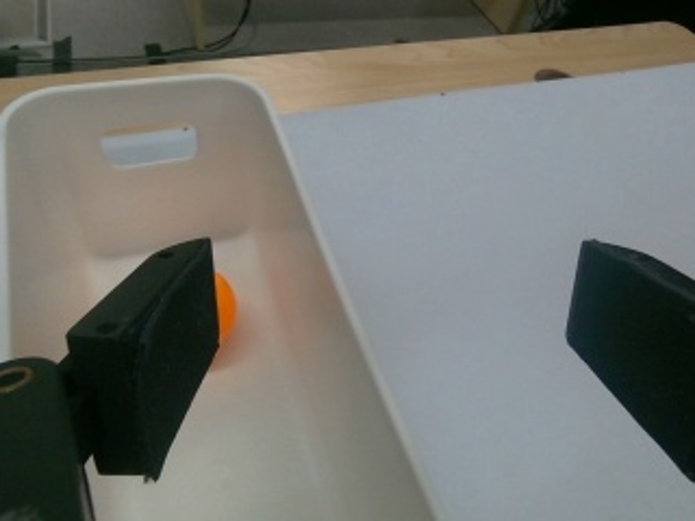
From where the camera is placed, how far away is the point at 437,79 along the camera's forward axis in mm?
434

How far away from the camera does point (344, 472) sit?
0.630ft

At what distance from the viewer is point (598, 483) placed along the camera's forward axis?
0.222 m

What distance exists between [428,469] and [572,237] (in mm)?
185

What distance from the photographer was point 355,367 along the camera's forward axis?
14.8cm

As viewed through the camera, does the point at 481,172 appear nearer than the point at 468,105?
Yes

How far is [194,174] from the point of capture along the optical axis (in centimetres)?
23.1

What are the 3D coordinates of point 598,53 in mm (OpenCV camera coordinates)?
(268, -222, 502)

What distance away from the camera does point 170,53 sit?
153.5cm

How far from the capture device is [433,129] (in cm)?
35.5

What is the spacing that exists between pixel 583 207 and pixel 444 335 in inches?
6.12

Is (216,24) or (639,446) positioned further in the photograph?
(216,24)

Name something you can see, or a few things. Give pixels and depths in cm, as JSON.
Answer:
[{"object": "white bin", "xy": [342, 326], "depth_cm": 15.2}]

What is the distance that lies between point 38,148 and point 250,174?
8.9cm

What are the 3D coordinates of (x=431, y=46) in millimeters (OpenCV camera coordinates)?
(82, -210, 462)

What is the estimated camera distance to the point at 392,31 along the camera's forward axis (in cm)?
171.5

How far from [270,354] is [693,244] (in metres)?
0.299

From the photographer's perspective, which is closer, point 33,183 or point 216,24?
point 33,183
